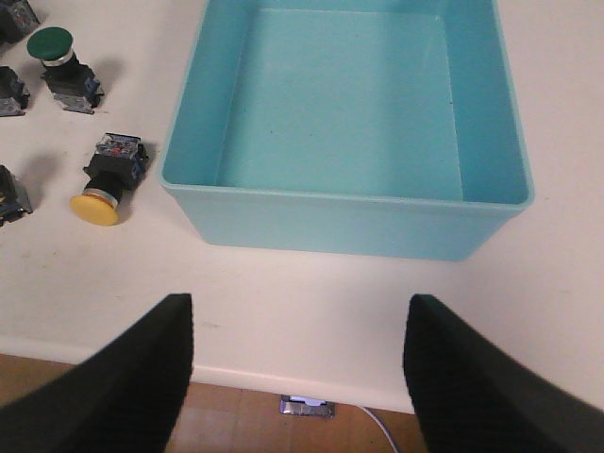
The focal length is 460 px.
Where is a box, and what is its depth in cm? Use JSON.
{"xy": [344, 126], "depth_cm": 44.2}
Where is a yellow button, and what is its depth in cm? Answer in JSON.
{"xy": [89, 208], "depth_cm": 37.8}
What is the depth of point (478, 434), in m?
0.077
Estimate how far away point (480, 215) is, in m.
0.294
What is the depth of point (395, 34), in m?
0.503
